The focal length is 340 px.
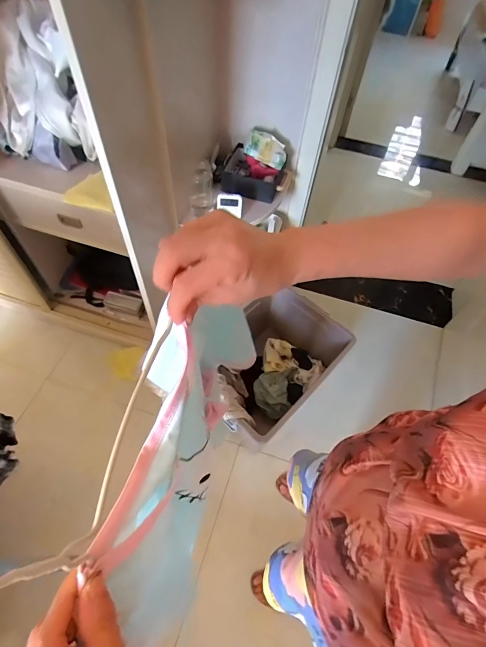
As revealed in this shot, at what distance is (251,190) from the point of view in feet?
3.511

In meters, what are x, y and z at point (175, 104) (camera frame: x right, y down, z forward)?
(-0.218, -0.712, 1.119)

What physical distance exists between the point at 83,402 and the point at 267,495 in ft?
2.669

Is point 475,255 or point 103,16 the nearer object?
point 475,255

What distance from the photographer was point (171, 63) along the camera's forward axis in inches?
39.81

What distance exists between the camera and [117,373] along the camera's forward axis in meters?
1.375

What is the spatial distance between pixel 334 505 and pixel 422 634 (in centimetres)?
17.2

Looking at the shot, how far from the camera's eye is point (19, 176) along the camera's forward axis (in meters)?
0.978

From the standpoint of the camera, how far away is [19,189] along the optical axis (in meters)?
0.936

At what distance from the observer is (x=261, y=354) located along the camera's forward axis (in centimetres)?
137.7

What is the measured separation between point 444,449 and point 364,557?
0.153 m

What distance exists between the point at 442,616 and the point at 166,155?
2.950ft

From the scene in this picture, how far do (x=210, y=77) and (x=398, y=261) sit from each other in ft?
3.310

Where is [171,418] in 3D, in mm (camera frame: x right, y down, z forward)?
(-61, 81, 294)

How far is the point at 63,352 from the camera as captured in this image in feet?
4.571

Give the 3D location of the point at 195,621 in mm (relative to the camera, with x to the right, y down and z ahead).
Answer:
(-148, 929, 1071)

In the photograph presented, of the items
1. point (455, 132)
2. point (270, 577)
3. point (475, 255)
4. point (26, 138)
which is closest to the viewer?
point (475, 255)

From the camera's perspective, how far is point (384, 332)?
1416 millimetres

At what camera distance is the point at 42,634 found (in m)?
0.191

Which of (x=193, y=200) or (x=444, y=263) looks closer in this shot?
(x=444, y=263)

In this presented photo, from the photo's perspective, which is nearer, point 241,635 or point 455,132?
point 241,635

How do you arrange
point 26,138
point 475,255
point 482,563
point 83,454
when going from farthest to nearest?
point 83,454 > point 26,138 > point 475,255 > point 482,563

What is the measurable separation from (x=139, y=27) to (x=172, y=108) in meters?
0.577
